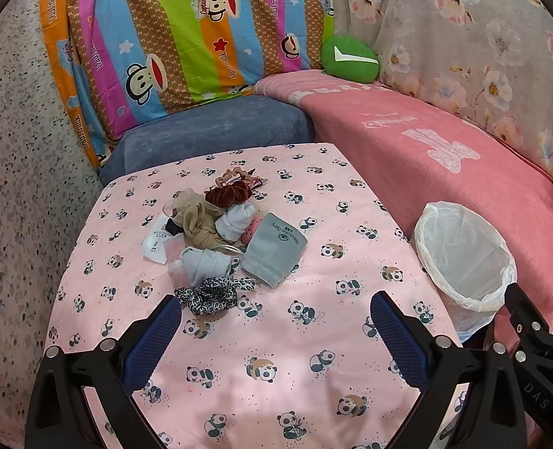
Of pixel (414, 246) and pixel (190, 252), the one in front from the camera's view is pixel (190, 252).
From the lens, pixel (419, 273) is about 0.31 meters away.
The distance from the camera to pixel (388, 309) comes out to 0.09 meters.
Out of pixel (201, 409) and pixel (276, 53), the one further from the camera is pixel (276, 53).
